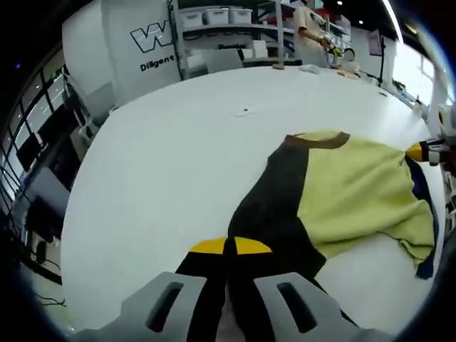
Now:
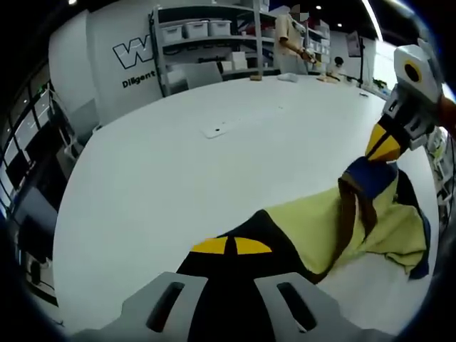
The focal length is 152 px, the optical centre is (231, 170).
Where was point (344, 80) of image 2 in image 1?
[364, 77]
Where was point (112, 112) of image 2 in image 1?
[129, 95]
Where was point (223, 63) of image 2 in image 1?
[244, 50]
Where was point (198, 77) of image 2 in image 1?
[218, 62]
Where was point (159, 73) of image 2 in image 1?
[179, 58]
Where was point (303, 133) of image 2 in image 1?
[325, 122]
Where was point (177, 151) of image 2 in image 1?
[201, 128]
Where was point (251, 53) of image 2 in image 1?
[272, 42]
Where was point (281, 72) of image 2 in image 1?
[303, 63]
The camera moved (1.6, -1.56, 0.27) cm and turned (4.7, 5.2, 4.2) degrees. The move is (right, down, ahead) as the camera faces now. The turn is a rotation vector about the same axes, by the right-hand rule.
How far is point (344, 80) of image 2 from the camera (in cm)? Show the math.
In image 1: (364, 77)
Lens distortion: too large to triangulate
Estimated depth: about 124.3 cm
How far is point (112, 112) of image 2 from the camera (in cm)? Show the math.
In image 1: (129, 95)
Lens distortion: too large to triangulate
Estimated depth: about 161.7 cm
